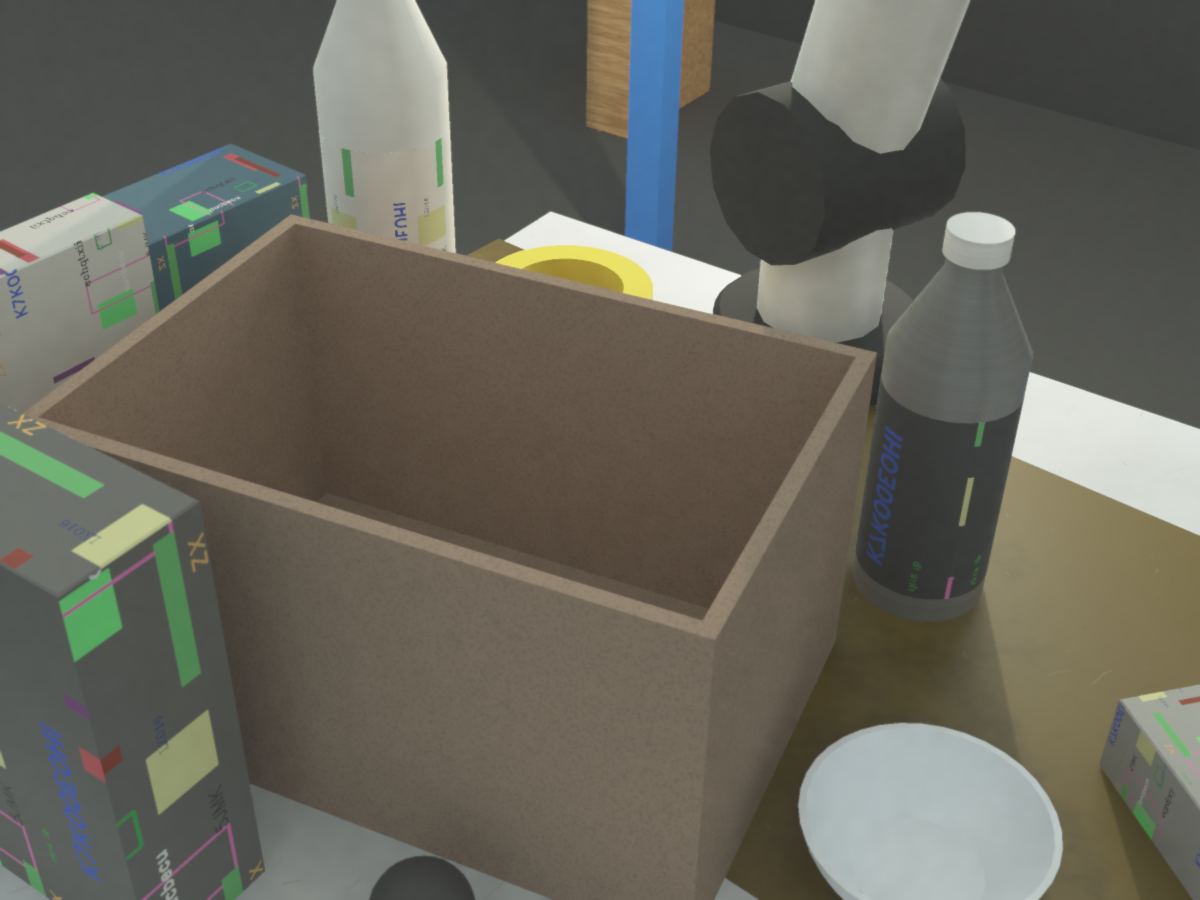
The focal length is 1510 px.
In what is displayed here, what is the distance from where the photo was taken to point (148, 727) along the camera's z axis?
54.0 cm

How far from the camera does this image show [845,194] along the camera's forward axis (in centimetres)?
83.5

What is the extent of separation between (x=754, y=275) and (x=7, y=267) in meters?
0.480

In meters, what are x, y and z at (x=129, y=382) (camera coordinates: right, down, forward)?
(-0.204, -0.029, 0.656)

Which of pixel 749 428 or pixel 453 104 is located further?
pixel 453 104

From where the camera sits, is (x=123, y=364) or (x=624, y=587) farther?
(x=624, y=587)

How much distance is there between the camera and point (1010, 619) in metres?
0.771

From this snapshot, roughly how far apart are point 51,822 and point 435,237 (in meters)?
0.438

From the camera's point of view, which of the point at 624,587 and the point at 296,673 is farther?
the point at 624,587

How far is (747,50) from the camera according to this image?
3.369 meters

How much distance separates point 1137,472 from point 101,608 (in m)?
0.608

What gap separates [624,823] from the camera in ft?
1.905

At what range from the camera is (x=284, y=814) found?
0.662 metres

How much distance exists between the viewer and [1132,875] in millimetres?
642

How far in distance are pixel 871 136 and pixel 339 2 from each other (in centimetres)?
30.3

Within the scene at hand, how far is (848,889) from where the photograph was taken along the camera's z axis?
589 millimetres

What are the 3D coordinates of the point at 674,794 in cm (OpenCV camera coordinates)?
(2.8, 12.7, 55.9)
